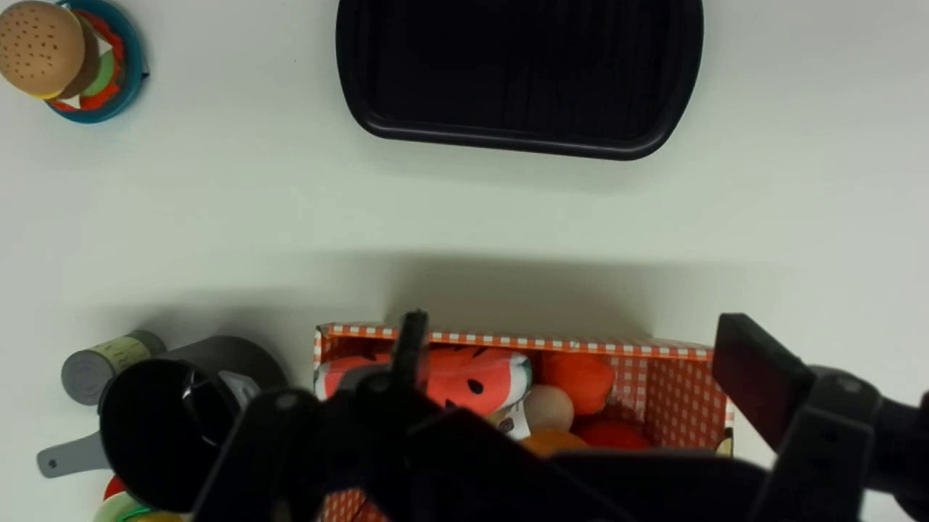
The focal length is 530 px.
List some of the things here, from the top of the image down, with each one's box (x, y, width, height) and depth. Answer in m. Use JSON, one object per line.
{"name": "black tray", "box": [336, 0, 367, 160], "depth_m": 0.393}
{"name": "toy hamburger", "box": [0, 0, 147, 123], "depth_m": 0.385}
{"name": "blue toy plate", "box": [49, 0, 98, 124], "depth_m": 0.416}
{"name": "red checkered box", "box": [314, 323, 420, 199], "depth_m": 0.384}
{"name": "small tin can", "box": [61, 331, 105, 74], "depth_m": 0.393}
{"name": "black cup", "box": [99, 336, 188, 177], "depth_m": 0.423}
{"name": "orange toy fruit", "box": [541, 352, 74, 63], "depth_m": 0.374}
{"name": "toy egg", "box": [524, 385, 50, 46], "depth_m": 0.345}
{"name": "orange toy fruit", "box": [575, 420, 76, 30], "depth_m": 0.380}
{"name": "gray utensil", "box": [37, 432, 73, 46], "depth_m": 0.391}

